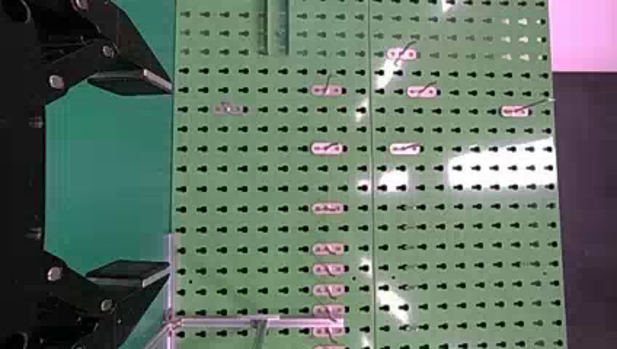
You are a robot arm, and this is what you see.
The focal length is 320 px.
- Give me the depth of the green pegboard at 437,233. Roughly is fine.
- Roughly 80 cm.
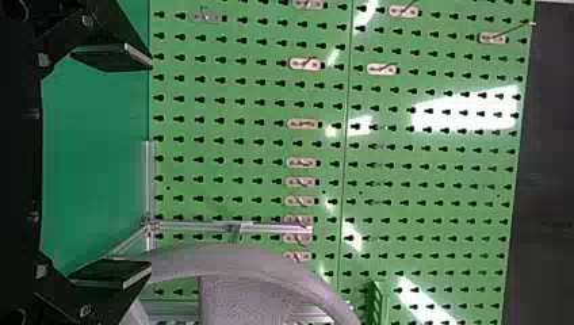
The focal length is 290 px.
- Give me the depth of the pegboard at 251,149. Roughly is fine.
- Roughly 75 cm.
